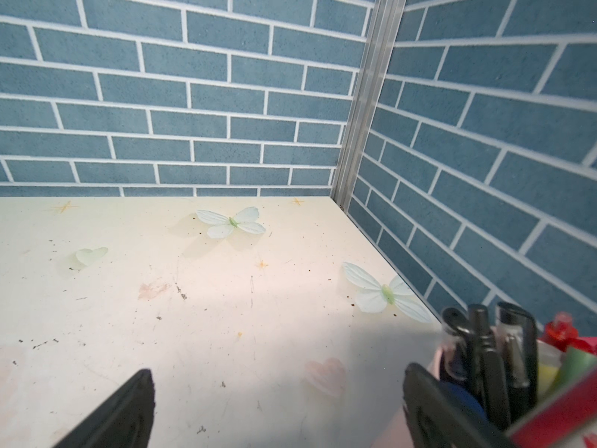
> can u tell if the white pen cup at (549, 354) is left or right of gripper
Right
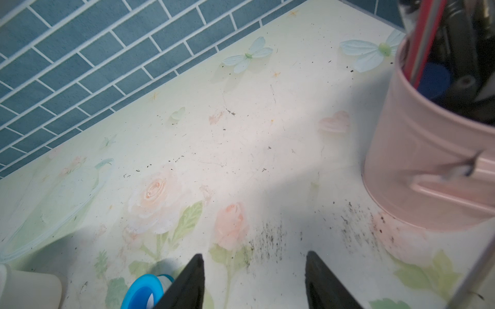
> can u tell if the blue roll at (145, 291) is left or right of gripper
Left
